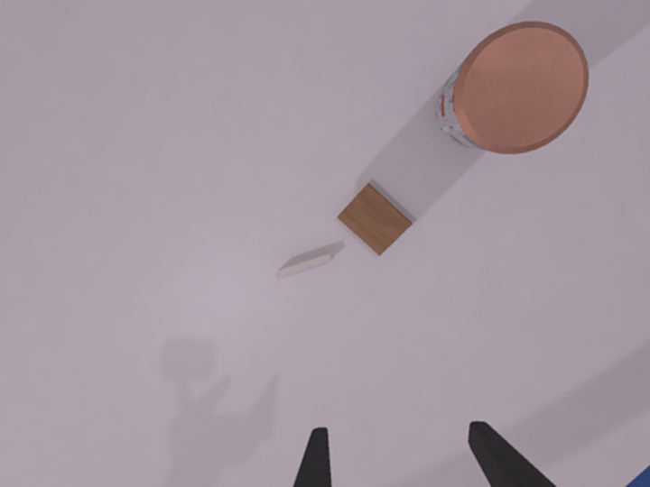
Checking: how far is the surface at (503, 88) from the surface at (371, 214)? About 16.7 cm.
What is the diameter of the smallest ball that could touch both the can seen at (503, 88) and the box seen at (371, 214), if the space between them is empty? About 7.4 cm.
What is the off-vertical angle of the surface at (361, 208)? About 90 deg.
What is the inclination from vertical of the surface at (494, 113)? About 90 deg.
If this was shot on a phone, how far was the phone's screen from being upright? About 70 deg.
